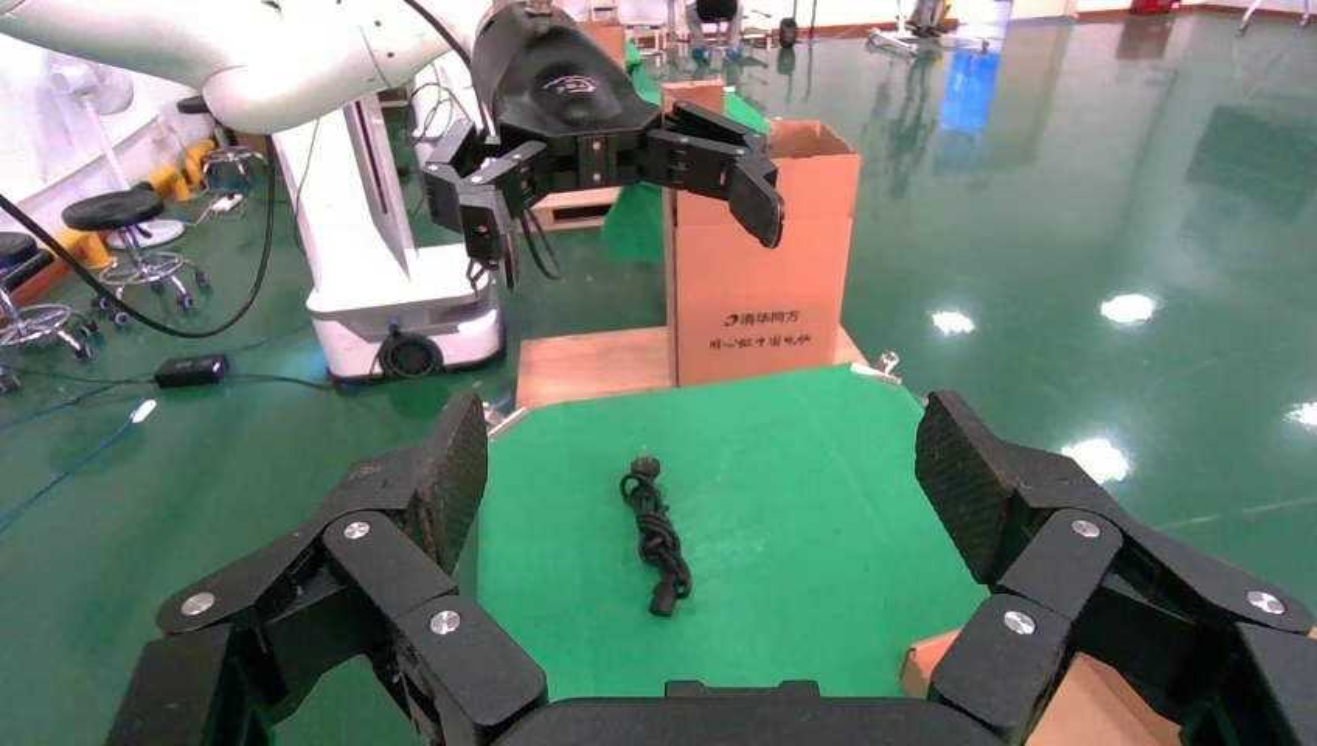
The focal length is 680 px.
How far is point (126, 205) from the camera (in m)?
2.698
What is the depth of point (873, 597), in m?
0.651
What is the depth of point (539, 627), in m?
0.642
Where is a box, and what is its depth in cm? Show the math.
Position in the image: (752, 294)
Edge pixels: (667, 256), (848, 248)
Apparent size = sqrt((848 - 667)^2 + (256 - 248)^2) = 181 px
Physical size: about 38.4 cm
Distance from the camera = focal length * physical size / apparent size = 680 * 38.4 / 181 = 144.3 cm
